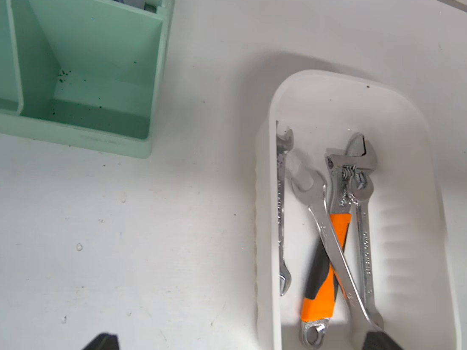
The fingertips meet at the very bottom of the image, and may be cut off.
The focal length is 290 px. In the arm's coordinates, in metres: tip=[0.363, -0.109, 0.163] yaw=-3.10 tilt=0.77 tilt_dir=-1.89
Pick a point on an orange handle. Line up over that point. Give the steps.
Orange handle: at (322, 281)
Spot straight below the gripper: (183, 292)
Gap right in the picture ≈ 0.124 m
Gap up in the picture ≈ 0.006 m
Picture right, in the arm's axes = (cos(yaw), sin(yaw)) = (cos(-3.10), sin(-3.10)) = (-0.999, -0.042)
Picture up, in the arm's axes = (-sin(yaw), cos(yaw)) = (0.042, -0.999)
Move = gap right × picture right + gap up × picture up = 0.124 × (-0.999, -0.042) + 0.006 × (0.042, -0.999) = (-0.124, -0.011) m
Goal = tip + move = (0.363, -0.109) + (-0.124, -0.011) = (0.239, -0.120) m
Length of the move = √((-0.124)² + (-0.011)²) = 0.124 m
Already lined up (within 0.02 m)? 0.124 ≥ 0.02, so no
